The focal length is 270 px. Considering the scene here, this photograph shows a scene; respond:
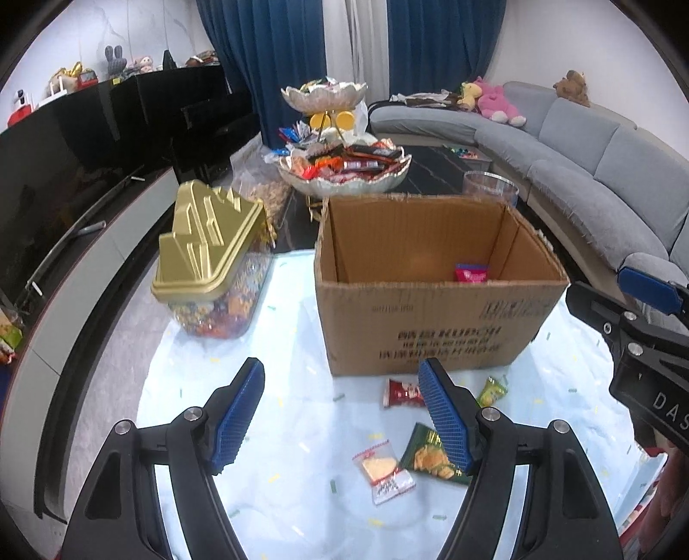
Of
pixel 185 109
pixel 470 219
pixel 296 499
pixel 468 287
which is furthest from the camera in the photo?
pixel 185 109

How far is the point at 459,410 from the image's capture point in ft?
0.254

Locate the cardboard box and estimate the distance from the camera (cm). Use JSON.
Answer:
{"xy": [435, 297], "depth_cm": 18.9}

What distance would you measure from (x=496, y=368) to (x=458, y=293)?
171 mm

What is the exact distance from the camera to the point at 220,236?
307 millimetres

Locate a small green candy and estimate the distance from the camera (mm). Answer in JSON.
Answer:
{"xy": [492, 392], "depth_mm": 250}

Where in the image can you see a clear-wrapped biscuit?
[381,467]

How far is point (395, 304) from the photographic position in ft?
0.647

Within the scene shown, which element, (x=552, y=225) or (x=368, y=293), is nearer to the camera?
(x=368, y=293)

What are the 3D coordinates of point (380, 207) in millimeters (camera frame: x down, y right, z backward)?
(-98, 45, -293)

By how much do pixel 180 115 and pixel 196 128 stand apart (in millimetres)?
174

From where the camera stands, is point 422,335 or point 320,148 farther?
point 320,148

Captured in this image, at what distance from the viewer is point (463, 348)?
243 mm

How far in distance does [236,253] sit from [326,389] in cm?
19.8

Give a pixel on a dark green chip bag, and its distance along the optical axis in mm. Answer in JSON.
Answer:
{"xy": [430, 452], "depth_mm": 218}

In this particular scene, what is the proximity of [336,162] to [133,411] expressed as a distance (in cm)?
99.5

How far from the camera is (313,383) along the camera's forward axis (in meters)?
0.295

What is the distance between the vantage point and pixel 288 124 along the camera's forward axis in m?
2.135

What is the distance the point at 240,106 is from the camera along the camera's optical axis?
179.7 cm

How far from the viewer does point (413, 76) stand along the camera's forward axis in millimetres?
1815

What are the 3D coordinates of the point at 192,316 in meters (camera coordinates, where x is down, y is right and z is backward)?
(0.032, -0.199, -0.314)

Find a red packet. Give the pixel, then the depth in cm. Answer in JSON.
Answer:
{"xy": [400, 392], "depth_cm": 26.2}
